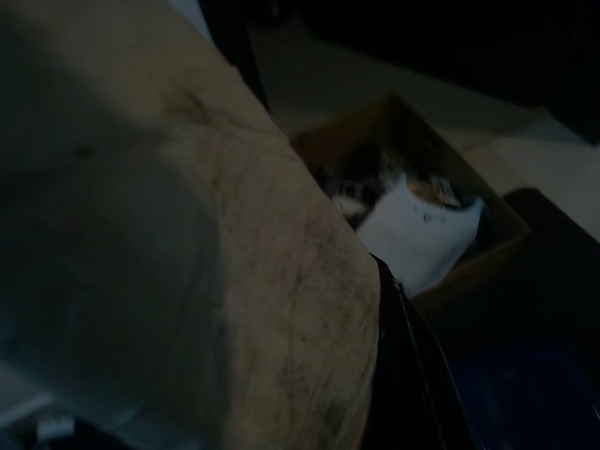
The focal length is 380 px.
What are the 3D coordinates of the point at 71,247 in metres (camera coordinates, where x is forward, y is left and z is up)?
(0.063, 0.038, -0.004)

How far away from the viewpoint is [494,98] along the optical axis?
83.4cm

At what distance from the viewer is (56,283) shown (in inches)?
2.45

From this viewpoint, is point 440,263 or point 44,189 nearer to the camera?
point 44,189

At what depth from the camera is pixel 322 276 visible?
6.3 cm

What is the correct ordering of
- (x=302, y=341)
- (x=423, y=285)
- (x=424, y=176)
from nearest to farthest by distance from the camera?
(x=302, y=341) → (x=423, y=285) → (x=424, y=176)

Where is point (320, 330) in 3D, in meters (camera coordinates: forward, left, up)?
(0.061, -0.003, -0.017)

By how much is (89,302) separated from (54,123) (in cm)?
3.1

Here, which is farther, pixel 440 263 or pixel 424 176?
pixel 424 176

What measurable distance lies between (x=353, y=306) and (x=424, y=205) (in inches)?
21.50

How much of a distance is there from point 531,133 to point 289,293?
2.946ft

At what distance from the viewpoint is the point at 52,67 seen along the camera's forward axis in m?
0.065

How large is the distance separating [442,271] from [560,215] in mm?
325

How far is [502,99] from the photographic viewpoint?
2.716 ft

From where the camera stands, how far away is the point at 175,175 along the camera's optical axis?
0.069m

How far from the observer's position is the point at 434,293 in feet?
1.728

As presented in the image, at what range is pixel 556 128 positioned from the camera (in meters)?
0.789

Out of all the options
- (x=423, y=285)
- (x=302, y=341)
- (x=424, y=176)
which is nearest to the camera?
(x=302, y=341)

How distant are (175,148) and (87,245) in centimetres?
2.2

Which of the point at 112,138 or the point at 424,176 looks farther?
the point at 424,176

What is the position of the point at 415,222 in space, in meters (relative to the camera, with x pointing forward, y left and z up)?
(0.570, -0.171, 0.005)

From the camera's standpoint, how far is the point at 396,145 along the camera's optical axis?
741mm
